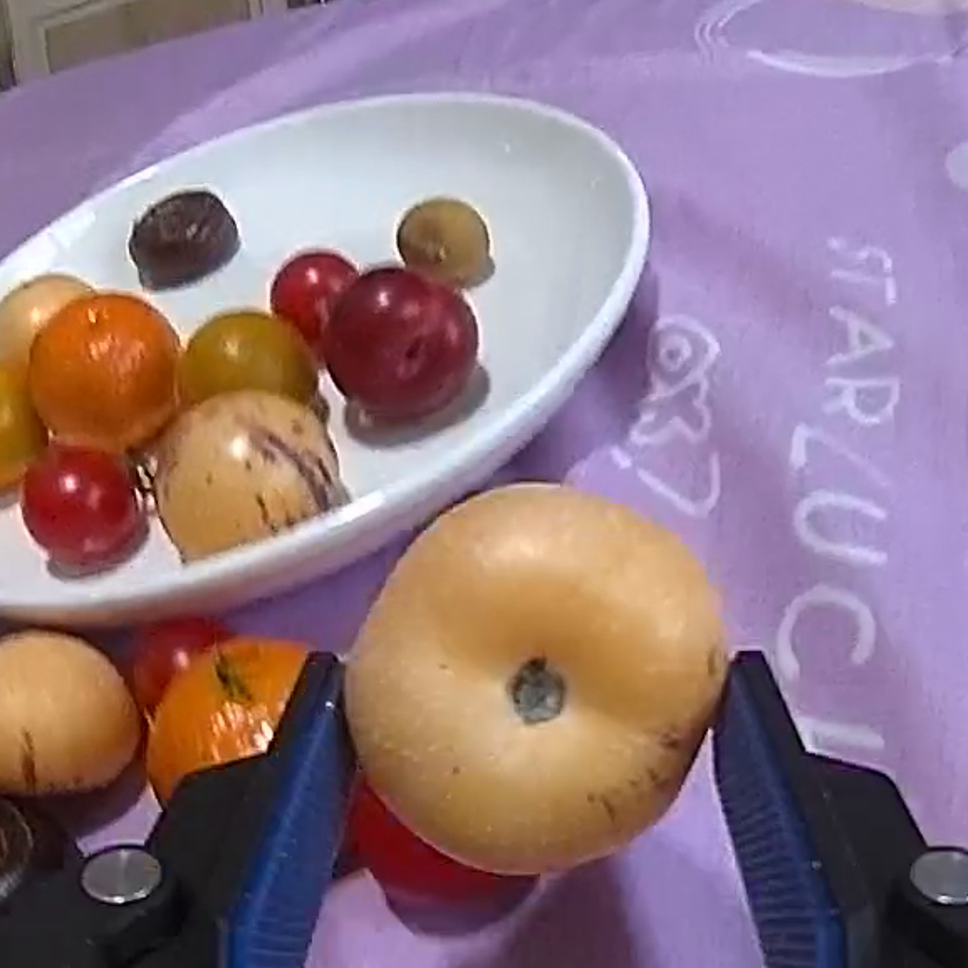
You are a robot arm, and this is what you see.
If someone pokes the left side of the pale round fruit located at 532,681 from the camera's perspective, does it slide farther or closer with respect to the red tomato located at 86,514?
farther
For a person standing opposite the camera and facing it, which side of the pale round fruit located at 532,681 is the dark wrinkled fruit located at 188,234 on from their point of view, right or left?
right
Would `dist(the pale round fruit located at 532,681) < dist(the red tomato located at 86,514)` evaluate to true, with dist measured from the camera?
yes
Cropping away the half of the image with the red tomato located at 86,514, which half would be kept, right or left?
right
Would a gripper entering from the right border of the photo reach the dark wrinkled fruit located at 188,234 sooner than one entering from the left border?
no
